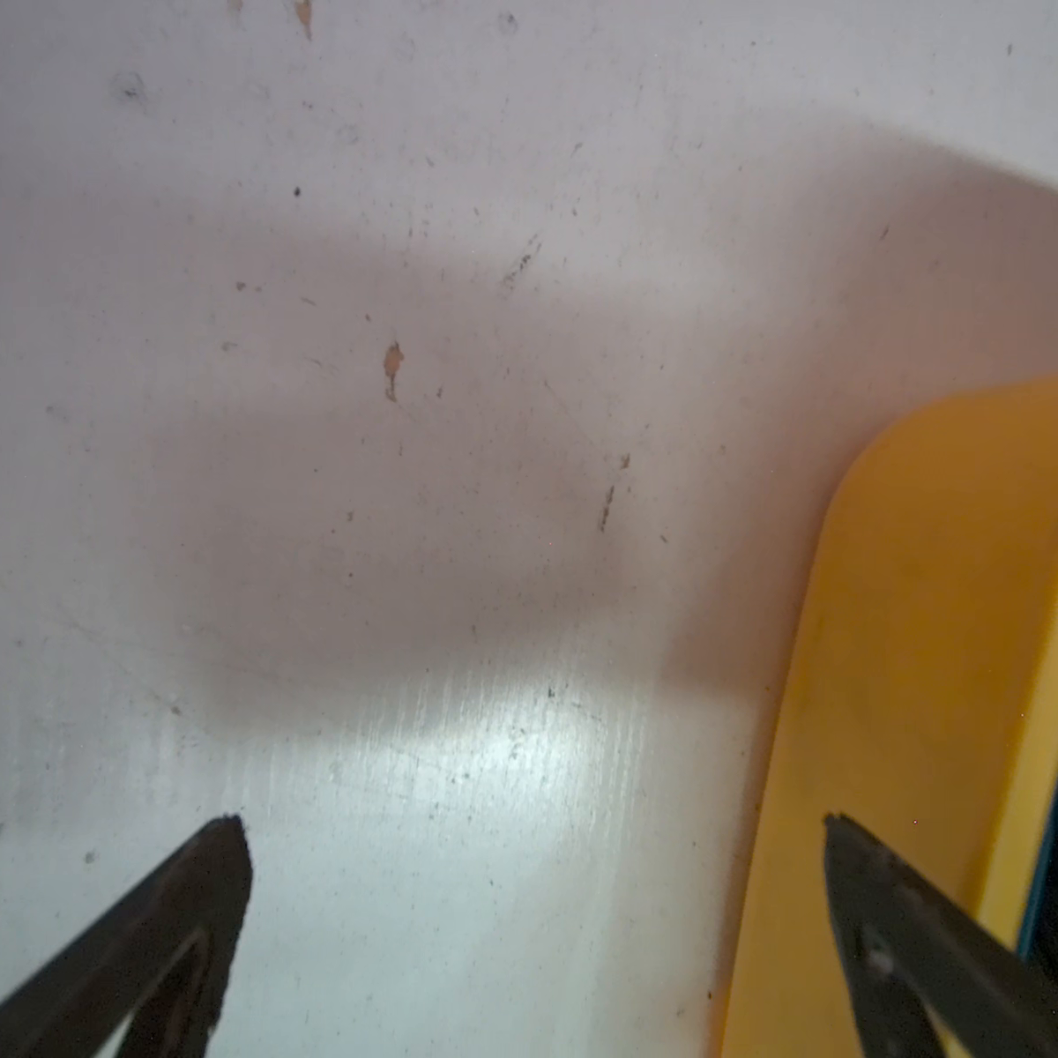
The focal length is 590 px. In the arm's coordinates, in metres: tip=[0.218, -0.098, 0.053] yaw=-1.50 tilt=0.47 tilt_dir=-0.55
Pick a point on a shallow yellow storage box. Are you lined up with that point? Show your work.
Shallow yellow storage box: pixel (985, 504)
Going straight down, the gripper lands at: (474, 736)
Gap right in the picture ≈ 0.076 m
Gap up in the picture ≈ 0.052 m
Picture right, in the arm's axes = (cos(yaw), sin(yaw)) = (cos(-1.50), sin(-1.50)) = (0.071, -0.997)
Picture up, in the arm's axes = (-sin(yaw), cos(yaw)) = (0.997, 0.071)
Move = gap right * picture right + gap up * picture up = 0.076 * (0.071, -0.997) + 0.052 * (0.997, 0.071) = (0.057, -0.072) m
Target = tip + move = (0.218, -0.098) + (0.057, -0.072) = (0.275, -0.170) m
Length of the move = sqrt(0.057^2 + (-0.072)^2) = 0.092 m
Lined up (within 0.02 m)? 0.092 >= 0.02, so no
